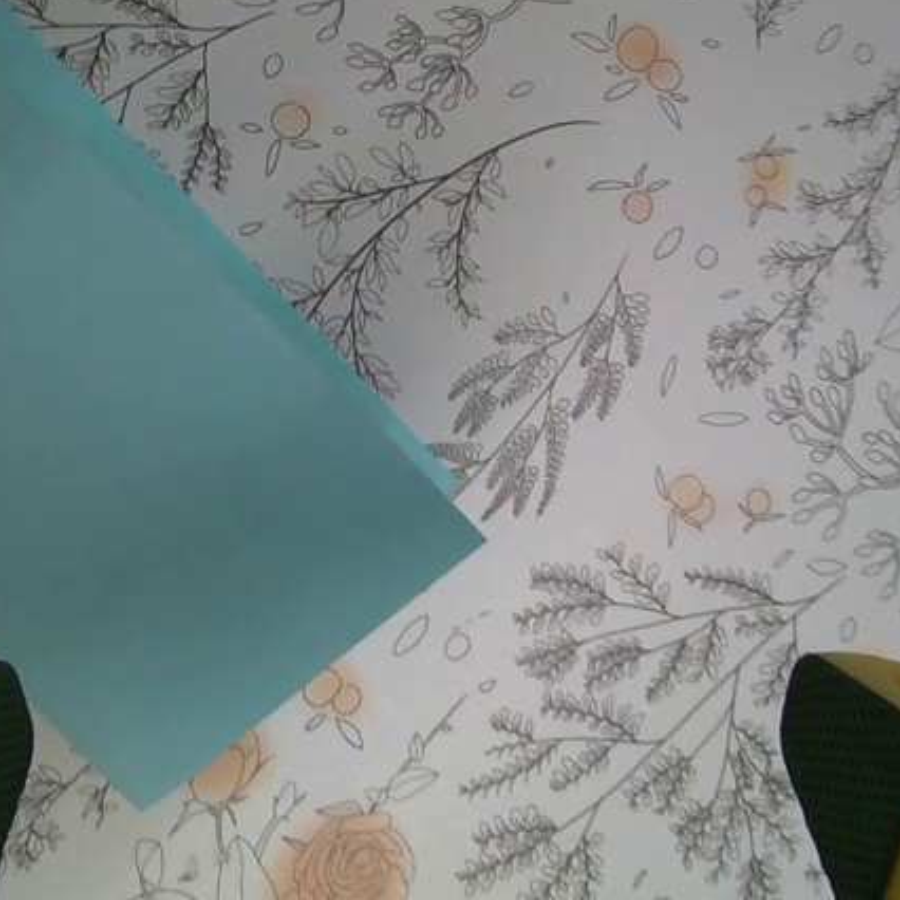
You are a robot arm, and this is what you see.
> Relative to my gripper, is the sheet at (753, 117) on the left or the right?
Right
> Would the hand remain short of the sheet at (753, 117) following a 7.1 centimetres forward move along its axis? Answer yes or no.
Yes
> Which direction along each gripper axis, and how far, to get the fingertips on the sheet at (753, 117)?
9.6 centimetres right, 4.3 centimetres up, 16.1 centimetres forward
